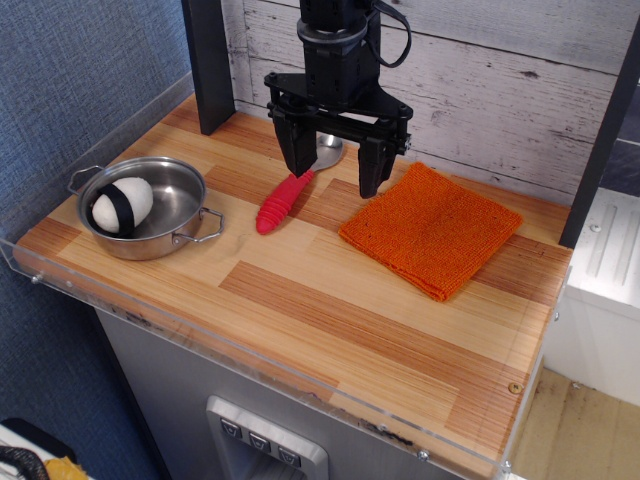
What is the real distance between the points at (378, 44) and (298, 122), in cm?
7.2
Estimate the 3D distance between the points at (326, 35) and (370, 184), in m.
0.099
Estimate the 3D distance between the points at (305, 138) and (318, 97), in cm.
5.1
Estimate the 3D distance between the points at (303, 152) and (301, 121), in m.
0.027
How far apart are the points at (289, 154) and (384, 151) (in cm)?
7.4
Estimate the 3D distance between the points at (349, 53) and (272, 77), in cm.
7.0
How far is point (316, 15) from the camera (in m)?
0.336
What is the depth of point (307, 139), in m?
0.422
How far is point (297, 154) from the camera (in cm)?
41.7
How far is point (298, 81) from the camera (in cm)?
39.3
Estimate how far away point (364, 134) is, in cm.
38.0
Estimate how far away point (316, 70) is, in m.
0.360
